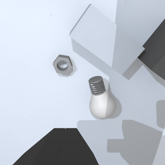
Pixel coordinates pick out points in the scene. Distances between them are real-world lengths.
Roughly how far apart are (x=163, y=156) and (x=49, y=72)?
21.8 centimetres

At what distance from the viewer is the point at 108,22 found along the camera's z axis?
166mm

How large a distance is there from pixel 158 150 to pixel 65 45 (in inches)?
8.28

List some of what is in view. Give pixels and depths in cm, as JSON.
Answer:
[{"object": "nut", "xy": [61, 69], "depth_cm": 20.7}, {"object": "bulb", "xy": [100, 99], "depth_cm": 20.0}, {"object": "block", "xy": [106, 40], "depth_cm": 17.3}]

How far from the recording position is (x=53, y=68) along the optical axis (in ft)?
0.698

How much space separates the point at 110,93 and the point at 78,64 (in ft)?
0.186

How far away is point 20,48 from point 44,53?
0.087ft

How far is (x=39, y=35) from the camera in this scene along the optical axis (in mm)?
197

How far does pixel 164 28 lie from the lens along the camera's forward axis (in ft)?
0.591

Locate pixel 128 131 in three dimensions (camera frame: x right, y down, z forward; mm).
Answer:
(65, 70, 253)

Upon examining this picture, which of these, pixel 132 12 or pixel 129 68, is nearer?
pixel 132 12

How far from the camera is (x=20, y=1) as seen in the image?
18.3 cm

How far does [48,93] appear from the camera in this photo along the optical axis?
0.226 meters

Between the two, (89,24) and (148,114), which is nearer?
(89,24)

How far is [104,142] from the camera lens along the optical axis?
26.1 cm

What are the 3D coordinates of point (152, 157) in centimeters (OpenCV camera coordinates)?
(11.0, 11.7, 27.5)

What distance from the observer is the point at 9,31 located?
0.194m
